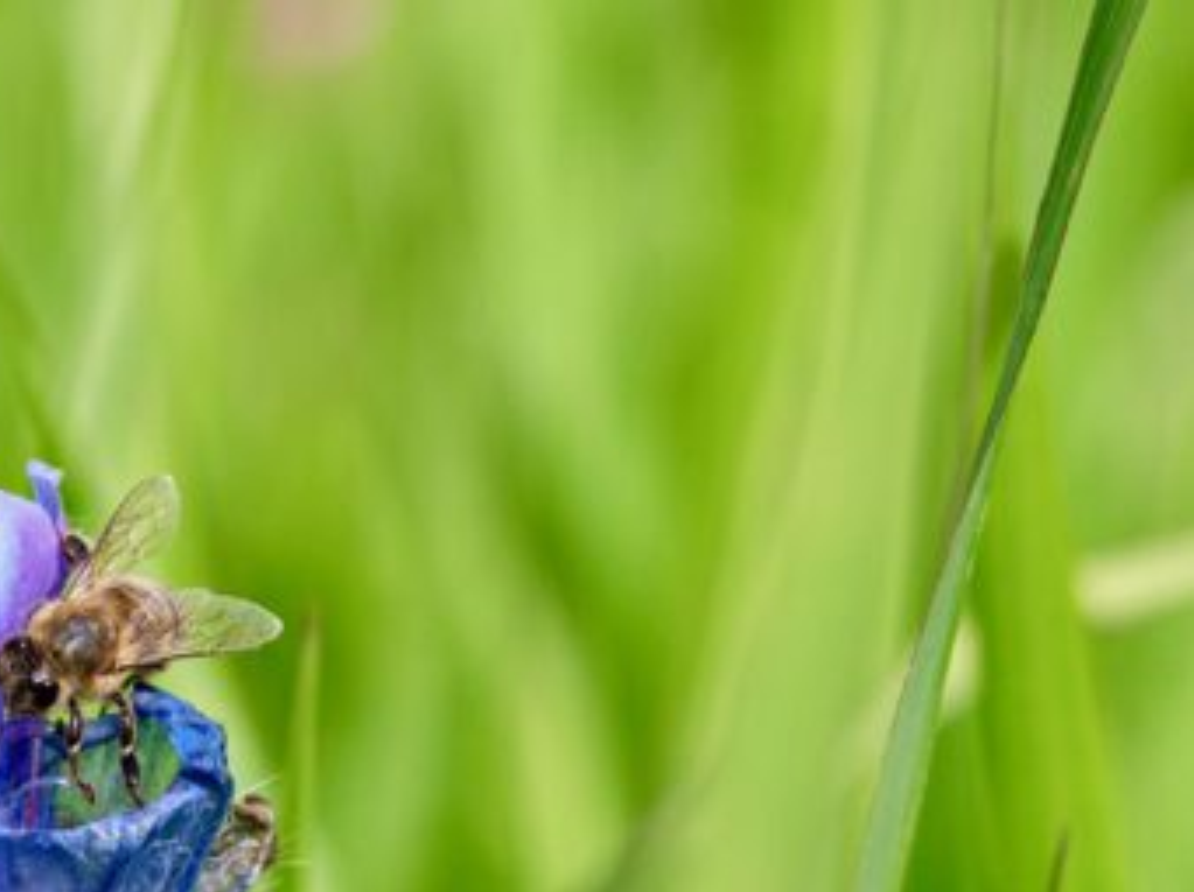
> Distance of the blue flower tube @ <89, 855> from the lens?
About 7.4 inches.
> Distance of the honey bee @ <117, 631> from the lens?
About 7.8 inches.
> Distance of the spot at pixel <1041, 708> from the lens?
About 8.6 inches.
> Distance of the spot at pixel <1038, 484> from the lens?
About 8.7 inches.
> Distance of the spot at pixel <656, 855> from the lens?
About 9.5 inches.
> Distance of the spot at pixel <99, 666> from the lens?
About 7.7 inches.
